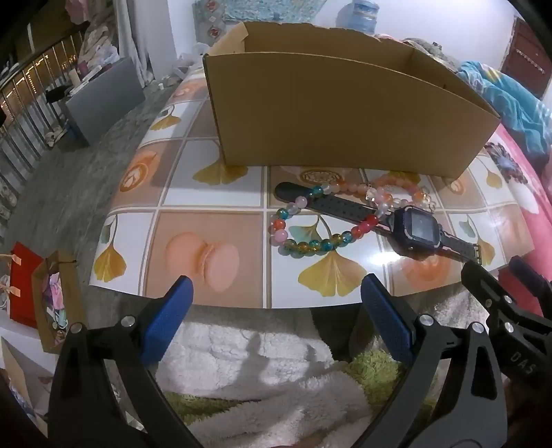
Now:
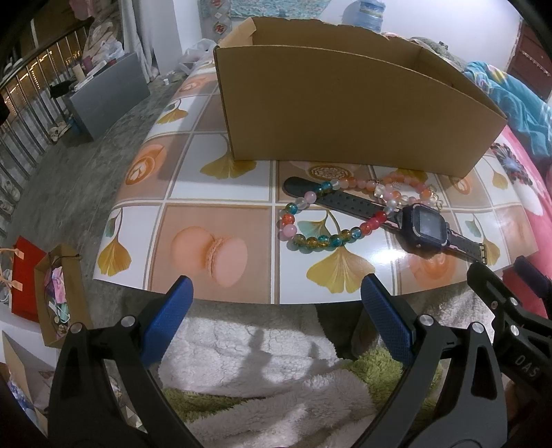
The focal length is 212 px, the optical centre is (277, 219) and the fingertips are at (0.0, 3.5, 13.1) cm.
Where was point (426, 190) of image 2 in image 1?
[419, 192]
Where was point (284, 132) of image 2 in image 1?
[274, 138]
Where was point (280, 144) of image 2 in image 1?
[271, 149]
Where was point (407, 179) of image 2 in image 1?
[400, 181]
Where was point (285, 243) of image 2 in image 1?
[277, 248]
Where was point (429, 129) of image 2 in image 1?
[421, 131]
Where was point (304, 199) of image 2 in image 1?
[295, 204]
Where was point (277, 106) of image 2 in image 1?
[266, 112]
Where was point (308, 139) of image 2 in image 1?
[298, 144]
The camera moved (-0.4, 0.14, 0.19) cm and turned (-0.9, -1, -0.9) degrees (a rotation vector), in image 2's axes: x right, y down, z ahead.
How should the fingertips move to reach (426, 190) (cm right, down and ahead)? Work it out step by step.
Match in image 1: (419, 192)
Lens distortion: too large to triangulate
Depth by eye ≈ 18.4 cm
Right of the camera ≈ 15.9 cm
Down from the camera ≈ -3.1 cm
From the fingertips = (right, down, depth) - fingertips = (15.9, -3.1, 18.4) - (0.0, 3.5, 13.1) = (15.9, -6.6, 5.3) cm
Would the fingertips close on that exact spot? no
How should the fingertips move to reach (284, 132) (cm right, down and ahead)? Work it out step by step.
Match in image 1: (274, 138)
Lens distortion: small
Corrected for the turn = (274, 138) rotated by (0.9, 1, 0.9) degrees = (279, 134)
Shift in x = 279 - 284 = -5 px, too small to triangulate
Depth by eye ≈ 16.9 cm
Right of the camera ≈ 0.6 cm
Down from the camera ≈ -7.3 cm
From the fingertips = (right, down, depth) - fingertips = (0.6, -7.3, 16.9) - (0.0, 3.5, 13.1) = (0.6, -10.8, 3.8) cm
Would the fingertips close on that exact spot? no
